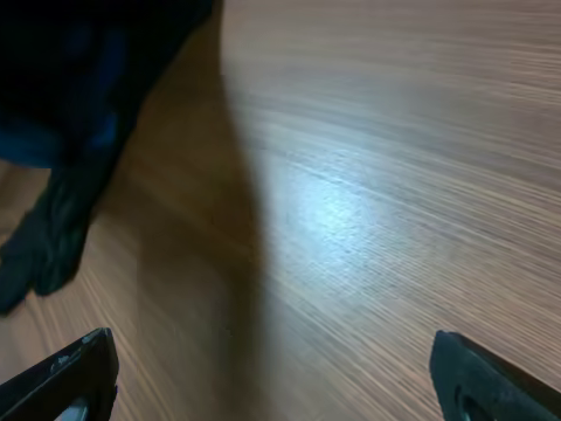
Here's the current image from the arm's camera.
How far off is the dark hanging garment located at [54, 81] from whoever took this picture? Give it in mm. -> ~464 millimeters
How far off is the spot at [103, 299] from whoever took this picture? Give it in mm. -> ~428 millimeters
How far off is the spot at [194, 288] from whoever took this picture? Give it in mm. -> ~359 millimeters
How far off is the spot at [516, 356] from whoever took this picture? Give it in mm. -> ~209 millimeters
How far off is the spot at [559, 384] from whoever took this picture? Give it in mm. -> ~195 millimeters
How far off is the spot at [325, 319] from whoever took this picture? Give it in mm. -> ~277 millimeters
